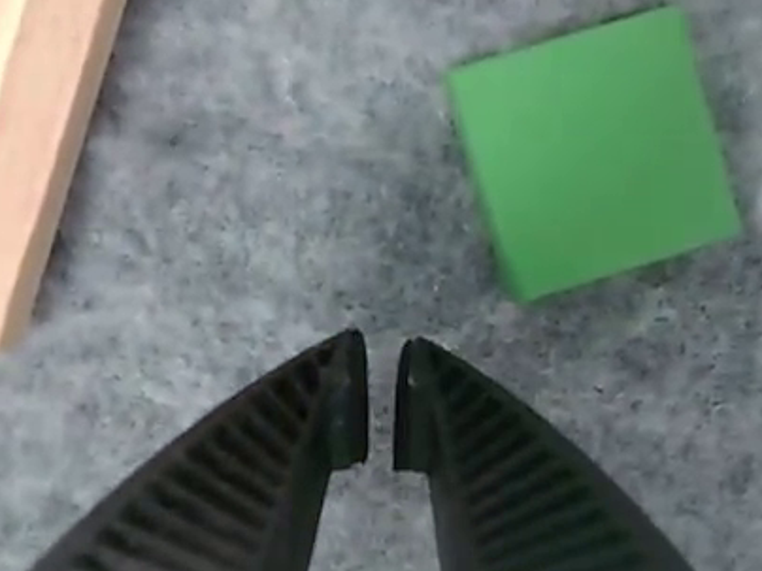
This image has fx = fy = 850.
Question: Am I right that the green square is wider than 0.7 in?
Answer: Yes

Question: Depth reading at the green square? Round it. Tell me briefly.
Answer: From the lens, the green square is about 5 in away.

